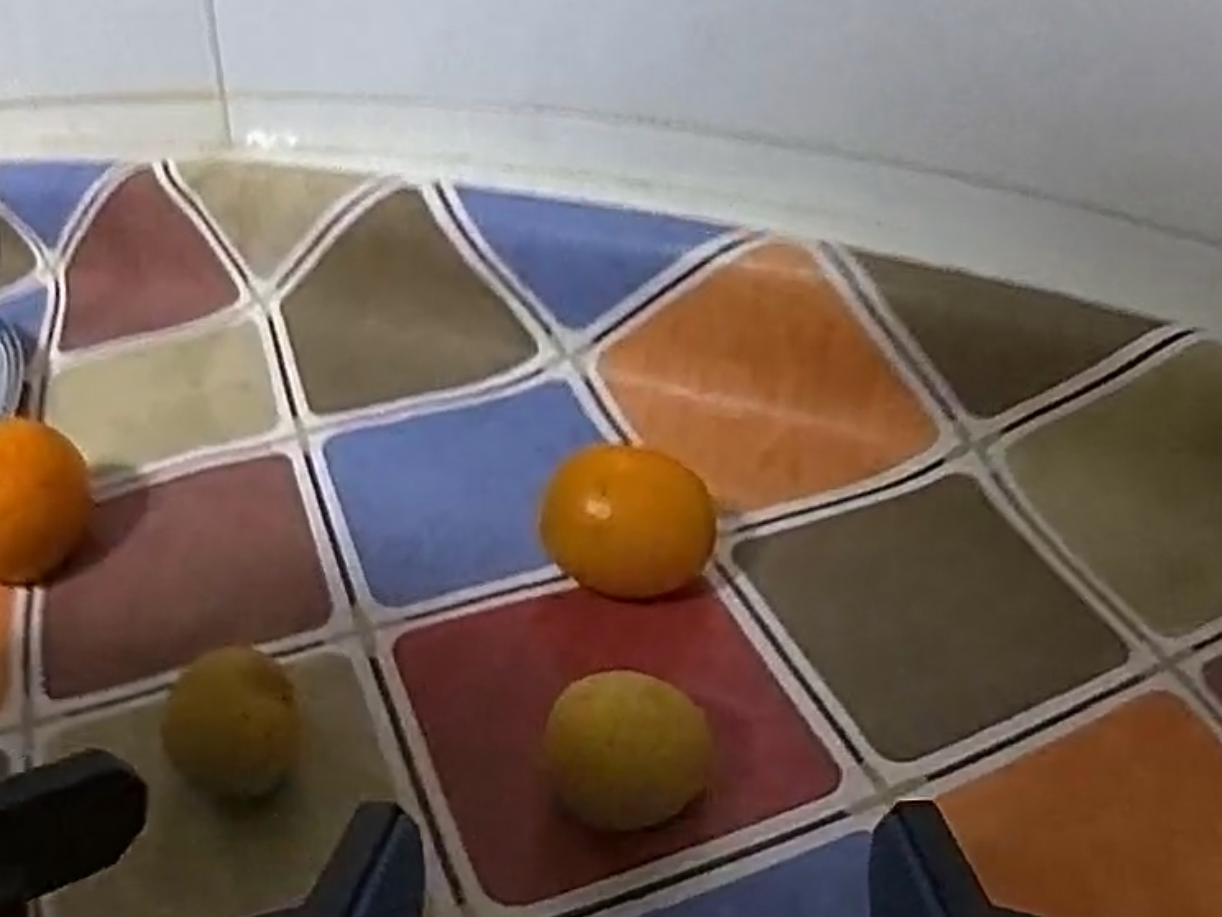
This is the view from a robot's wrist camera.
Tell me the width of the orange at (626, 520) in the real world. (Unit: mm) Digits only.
36
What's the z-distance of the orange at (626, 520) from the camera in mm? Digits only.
202
